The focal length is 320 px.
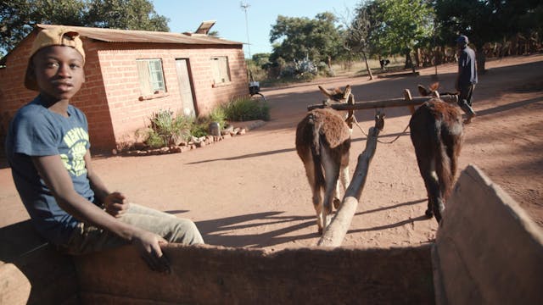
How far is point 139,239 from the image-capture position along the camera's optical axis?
1.74 m

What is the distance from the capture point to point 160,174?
7.57 metres

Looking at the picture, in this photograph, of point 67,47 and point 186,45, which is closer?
point 67,47

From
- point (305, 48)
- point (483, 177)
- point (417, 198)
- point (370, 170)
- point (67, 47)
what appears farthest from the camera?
point (305, 48)

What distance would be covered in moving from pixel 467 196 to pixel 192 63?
13.3 meters

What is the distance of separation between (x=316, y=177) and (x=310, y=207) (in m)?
1.42

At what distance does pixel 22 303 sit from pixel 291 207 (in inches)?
143

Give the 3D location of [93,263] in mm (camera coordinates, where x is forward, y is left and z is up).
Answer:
(1989, 1115, -694)

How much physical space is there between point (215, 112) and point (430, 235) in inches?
400

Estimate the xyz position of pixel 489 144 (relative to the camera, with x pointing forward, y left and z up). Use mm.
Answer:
(6566, -4506, 167)

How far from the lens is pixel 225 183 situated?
648cm

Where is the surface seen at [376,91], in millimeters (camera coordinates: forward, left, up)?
(18297, -6045, 3500)

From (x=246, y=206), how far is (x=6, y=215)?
455cm

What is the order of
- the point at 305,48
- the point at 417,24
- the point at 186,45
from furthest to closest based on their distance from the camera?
the point at 305,48, the point at 417,24, the point at 186,45

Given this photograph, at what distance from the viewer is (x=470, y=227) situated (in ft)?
3.93

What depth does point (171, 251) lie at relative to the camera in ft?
5.81

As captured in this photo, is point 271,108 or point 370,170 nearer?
point 370,170

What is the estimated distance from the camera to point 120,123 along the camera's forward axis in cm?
988

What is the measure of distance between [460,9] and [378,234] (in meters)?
18.9

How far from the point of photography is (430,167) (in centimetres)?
330

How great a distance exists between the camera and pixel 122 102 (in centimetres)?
994

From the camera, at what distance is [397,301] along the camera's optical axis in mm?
1510

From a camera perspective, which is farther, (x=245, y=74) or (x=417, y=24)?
(x=417, y=24)
